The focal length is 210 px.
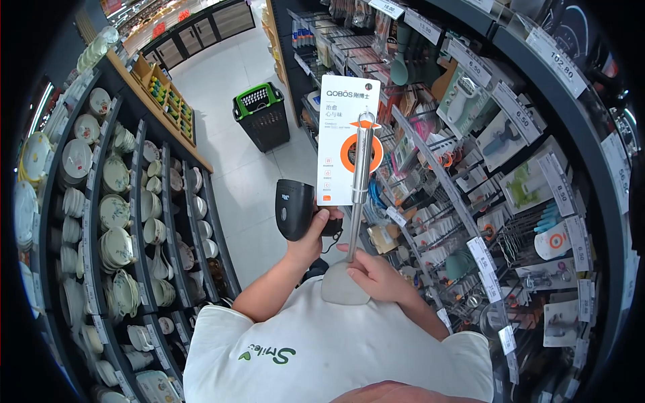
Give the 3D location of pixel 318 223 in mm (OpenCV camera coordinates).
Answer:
(-19, 31, 310)

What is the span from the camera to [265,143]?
171.4 cm

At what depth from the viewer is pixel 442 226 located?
85.0 cm

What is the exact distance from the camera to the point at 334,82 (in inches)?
8.84

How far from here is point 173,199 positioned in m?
1.254

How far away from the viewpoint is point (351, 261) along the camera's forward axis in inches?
14.61

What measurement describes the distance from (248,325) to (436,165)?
530 mm

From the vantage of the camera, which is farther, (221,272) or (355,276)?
(221,272)

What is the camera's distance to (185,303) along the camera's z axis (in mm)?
780

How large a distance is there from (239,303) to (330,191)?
12.17 inches

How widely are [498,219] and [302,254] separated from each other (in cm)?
55.9

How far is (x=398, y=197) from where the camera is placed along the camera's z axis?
3.026ft

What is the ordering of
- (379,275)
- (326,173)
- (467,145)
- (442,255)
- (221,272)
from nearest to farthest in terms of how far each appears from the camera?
(326,173)
(379,275)
(467,145)
(442,255)
(221,272)

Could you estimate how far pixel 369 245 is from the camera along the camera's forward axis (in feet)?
4.652

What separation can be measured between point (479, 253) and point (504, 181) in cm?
19.0

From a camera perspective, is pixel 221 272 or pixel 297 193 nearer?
pixel 297 193

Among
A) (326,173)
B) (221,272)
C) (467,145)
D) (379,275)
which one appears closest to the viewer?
(326,173)

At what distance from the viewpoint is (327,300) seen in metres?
0.388

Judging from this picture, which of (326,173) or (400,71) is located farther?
(400,71)

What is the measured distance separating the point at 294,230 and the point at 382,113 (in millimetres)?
724

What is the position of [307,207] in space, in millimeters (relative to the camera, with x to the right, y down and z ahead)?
(-32, 7, 291)

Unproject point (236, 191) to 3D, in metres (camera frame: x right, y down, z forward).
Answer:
(-0.818, -0.097, 1.674)

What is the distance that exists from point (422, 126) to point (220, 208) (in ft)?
5.561
